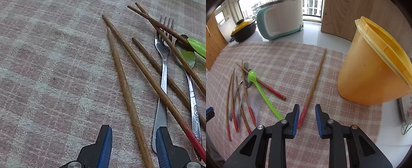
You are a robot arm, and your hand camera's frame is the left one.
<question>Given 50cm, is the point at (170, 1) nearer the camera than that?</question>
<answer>yes</answer>
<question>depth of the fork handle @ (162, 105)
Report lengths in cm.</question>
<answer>Looks like 18.9cm.</answer>
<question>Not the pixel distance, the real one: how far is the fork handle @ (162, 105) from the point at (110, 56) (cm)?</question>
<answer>My estimate is 7.8cm.</answer>
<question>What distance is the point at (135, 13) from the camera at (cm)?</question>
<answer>The depth is 25.1cm.</answer>
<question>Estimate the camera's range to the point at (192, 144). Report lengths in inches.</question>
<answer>6.5in from the camera.</answer>
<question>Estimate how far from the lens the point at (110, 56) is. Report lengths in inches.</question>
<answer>It's roughly 8.2in from the lens.</answer>
